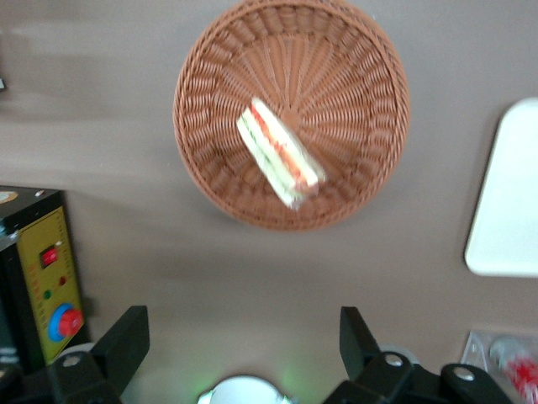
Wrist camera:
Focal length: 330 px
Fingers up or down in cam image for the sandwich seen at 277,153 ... up
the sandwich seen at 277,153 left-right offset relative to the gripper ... 2.1 cm right
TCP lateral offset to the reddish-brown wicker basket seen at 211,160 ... 7.1 cm left
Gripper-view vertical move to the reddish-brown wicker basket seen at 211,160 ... up
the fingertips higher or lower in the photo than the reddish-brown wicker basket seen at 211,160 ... lower
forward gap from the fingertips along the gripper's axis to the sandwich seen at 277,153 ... 23.7 cm
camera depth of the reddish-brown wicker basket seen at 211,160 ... 46.0 cm
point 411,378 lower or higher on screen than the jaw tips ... lower
